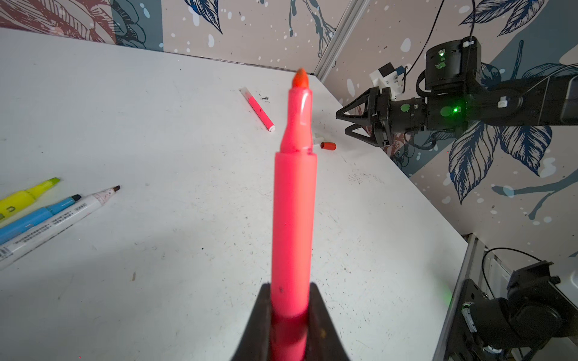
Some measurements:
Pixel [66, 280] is 0.0 centimetres above the table.
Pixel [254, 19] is 9.5 centimetres above the table.
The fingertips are 16.6 centimetres off the table.
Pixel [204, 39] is 2.1 centimetres above the table.
